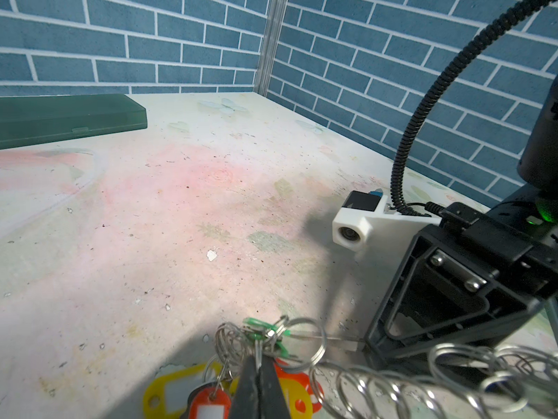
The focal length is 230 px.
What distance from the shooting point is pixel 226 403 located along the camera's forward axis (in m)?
0.12

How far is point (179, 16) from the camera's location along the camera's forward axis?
0.51 m

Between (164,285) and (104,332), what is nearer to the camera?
(104,332)

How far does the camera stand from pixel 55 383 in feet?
0.36

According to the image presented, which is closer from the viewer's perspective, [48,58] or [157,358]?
[157,358]

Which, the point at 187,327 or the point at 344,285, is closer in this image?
the point at 187,327

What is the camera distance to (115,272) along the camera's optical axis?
168mm

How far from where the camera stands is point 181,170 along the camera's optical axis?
30.5cm

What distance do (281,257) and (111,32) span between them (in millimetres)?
493

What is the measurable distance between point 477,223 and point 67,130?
1.360ft

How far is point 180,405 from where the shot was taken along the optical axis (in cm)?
11.5

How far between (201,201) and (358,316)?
197mm

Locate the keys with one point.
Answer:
(269, 332)

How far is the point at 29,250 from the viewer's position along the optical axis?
0.525ft

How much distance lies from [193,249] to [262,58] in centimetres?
72.3

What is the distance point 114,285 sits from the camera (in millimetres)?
160

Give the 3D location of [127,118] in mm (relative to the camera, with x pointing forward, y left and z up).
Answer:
(335, 224, 124)

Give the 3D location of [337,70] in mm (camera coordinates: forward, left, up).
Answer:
(682, -152, 346)
